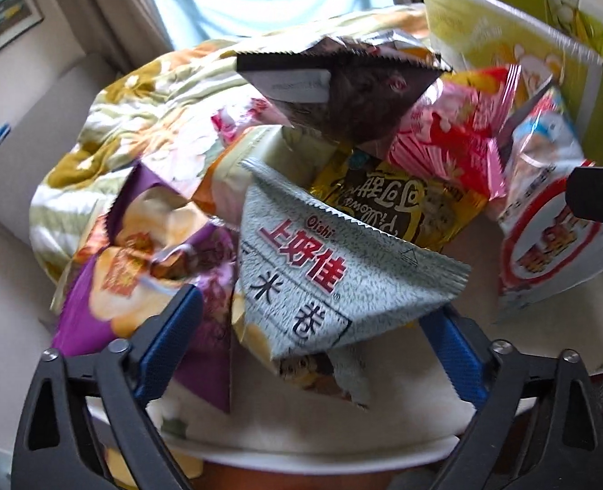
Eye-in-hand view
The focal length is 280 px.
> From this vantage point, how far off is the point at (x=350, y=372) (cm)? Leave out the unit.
13.6
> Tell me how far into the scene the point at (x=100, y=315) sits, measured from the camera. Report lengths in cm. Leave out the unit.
9.7
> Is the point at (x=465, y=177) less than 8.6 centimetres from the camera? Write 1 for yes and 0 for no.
0
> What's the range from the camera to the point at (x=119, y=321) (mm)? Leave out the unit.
99
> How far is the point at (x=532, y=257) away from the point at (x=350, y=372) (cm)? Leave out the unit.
11.1
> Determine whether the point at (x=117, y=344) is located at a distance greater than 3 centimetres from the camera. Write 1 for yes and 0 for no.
1
